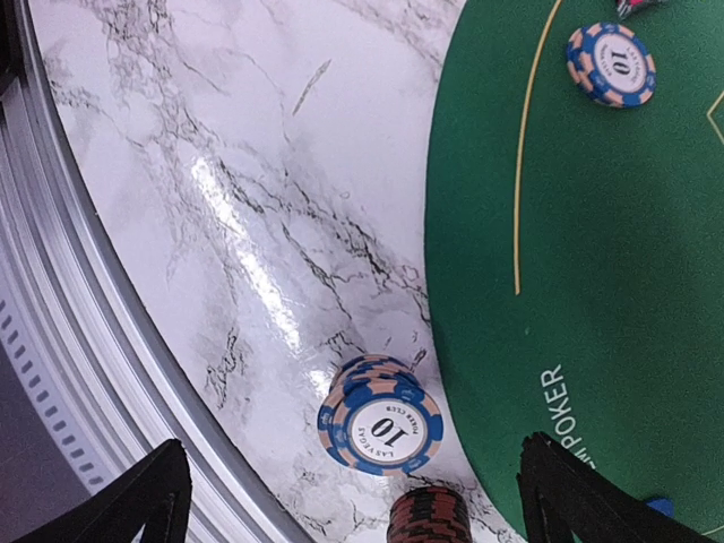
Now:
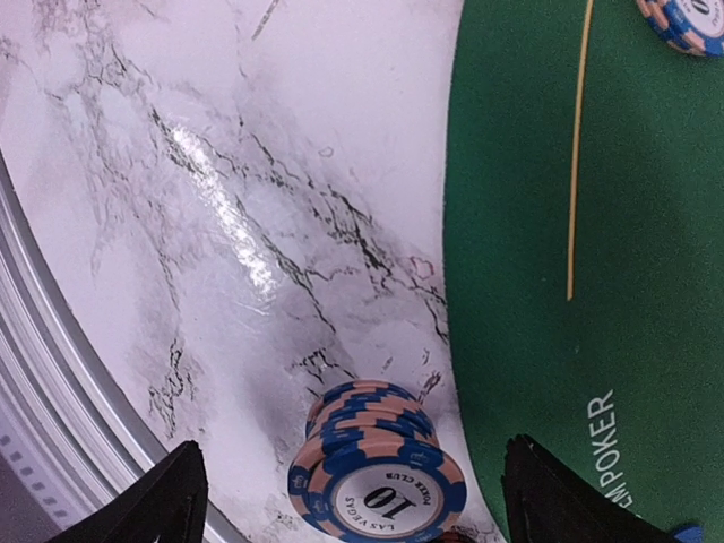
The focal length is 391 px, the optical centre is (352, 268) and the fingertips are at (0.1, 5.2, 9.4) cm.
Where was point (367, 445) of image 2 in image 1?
[373, 385]
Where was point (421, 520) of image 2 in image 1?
[412, 448]
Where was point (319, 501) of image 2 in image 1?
[340, 431]
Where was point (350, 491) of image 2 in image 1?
[361, 422]
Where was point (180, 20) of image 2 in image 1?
[238, 95]
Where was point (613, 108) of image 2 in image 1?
[548, 154]
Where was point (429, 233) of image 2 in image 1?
[414, 249]
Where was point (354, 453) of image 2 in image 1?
[364, 390]
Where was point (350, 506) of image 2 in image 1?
[361, 435]
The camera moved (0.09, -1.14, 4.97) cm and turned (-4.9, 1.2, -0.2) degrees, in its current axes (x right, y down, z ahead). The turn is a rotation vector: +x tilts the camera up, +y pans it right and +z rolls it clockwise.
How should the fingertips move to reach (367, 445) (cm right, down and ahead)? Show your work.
In image 1: (373, 385)
Lens distortion: too large to triangulate
Depth ~ 8.2 cm
Right of the camera ~ 0.3 cm
Down from the camera ~ 4.0 cm
Offset = (right, down, depth) - fingertips = (0.3, 4.0, 8.2) - (0.1, 5.2, 9.4) = (0.2, -1.2, -1.2) cm
Between the fingers? maybe
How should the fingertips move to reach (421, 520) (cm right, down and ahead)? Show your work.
In image 1: (412, 448)
Lens distortion: too large to triangulate
Depth ~ 8.4 cm
Right of the camera ~ 1.8 cm
Down from the camera ~ 6.4 cm
Offset = (right, down, depth) - fingertips = (1.8, 6.4, 8.4) - (0.1, 5.2, 9.4) = (1.7, 1.2, -1.0) cm
Between the fingers? yes
